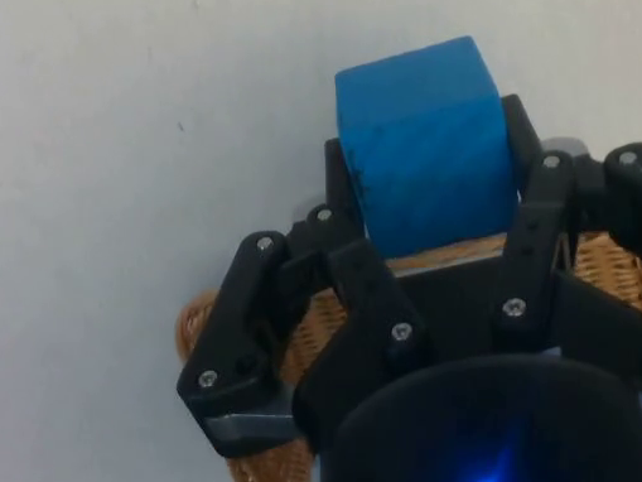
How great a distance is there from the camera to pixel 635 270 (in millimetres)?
448

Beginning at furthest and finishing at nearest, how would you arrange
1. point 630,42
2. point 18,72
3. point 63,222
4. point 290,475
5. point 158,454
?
point 158,454
point 290,475
point 63,222
point 18,72
point 630,42

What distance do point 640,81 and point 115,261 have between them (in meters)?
0.320

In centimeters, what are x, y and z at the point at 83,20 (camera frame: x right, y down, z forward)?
(-12.2, -11.3, 40.4)

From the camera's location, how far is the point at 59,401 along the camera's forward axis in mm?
551

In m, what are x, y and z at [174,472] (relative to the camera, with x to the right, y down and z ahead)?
(-0.111, 0.176, 0.582)

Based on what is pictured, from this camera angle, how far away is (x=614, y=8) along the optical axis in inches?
14.96

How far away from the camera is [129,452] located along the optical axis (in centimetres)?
57.4

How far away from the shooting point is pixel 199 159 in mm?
441

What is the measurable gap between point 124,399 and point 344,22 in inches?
12.19

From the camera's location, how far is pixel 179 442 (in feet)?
1.854

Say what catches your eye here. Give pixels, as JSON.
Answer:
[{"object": "blue cube", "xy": [423, 164]}]

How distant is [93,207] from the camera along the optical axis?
463mm

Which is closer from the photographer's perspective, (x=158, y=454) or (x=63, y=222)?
(x=63, y=222)

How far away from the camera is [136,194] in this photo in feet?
1.497

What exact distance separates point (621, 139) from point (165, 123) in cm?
24.9

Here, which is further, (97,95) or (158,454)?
(158,454)

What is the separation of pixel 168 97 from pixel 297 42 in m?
0.078
